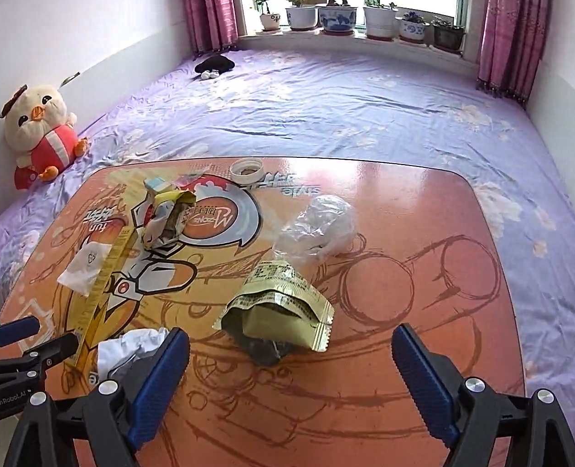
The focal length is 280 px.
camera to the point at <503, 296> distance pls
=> Its depth is about 18.3 cm.
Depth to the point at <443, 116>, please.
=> Depth: 92.3 cm.
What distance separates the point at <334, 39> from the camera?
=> Around 135.9 cm.
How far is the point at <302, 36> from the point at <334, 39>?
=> About 20.5 cm apart.
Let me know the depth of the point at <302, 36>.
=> 142.0 cm or so.
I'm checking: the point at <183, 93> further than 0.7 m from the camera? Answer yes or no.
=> Yes
